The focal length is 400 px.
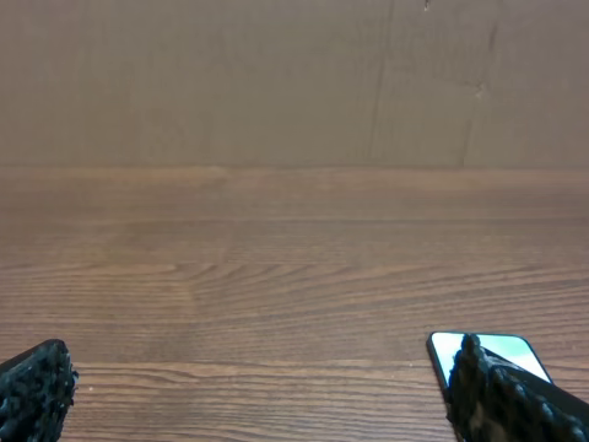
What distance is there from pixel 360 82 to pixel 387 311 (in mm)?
347

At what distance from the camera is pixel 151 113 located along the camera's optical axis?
564 millimetres

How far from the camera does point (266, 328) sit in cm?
32.6

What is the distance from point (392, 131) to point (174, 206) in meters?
0.34

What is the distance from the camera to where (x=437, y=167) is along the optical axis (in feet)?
2.07

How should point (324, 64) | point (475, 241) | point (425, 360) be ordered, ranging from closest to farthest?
point (425, 360) → point (475, 241) → point (324, 64)

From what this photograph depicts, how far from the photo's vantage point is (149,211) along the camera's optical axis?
1.579 feet

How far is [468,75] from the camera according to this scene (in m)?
0.57

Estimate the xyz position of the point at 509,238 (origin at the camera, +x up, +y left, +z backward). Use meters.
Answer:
(-0.020, -0.241, -0.462)

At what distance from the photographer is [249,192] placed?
1.763 feet

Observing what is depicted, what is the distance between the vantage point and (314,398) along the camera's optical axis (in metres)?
0.27

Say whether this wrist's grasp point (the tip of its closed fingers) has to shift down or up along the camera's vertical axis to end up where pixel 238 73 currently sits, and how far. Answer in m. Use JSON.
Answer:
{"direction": "up", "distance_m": 0.238}

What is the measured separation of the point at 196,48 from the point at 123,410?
450 millimetres

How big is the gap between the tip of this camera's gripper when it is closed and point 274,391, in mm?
200

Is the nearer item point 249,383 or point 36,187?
point 249,383

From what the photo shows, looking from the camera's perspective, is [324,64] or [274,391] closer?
[274,391]

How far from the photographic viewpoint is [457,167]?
635 millimetres

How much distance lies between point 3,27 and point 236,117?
1.066 ft

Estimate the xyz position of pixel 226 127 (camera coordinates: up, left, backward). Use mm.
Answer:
(138, 101, -581)

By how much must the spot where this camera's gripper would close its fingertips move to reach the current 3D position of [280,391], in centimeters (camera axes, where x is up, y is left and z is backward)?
(-8.4, 0.3, -18.2)

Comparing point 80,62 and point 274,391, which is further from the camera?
point 80,62

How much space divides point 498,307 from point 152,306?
30.5 centimetres

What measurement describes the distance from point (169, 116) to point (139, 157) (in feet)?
0.28

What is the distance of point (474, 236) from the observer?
0.46 metres

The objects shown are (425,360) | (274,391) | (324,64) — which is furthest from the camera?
(324,64)

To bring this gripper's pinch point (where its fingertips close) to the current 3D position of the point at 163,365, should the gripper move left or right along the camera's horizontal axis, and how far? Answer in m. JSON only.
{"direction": "left", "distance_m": 0.090}

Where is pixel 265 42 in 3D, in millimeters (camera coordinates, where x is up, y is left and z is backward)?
(238, 39, -530)
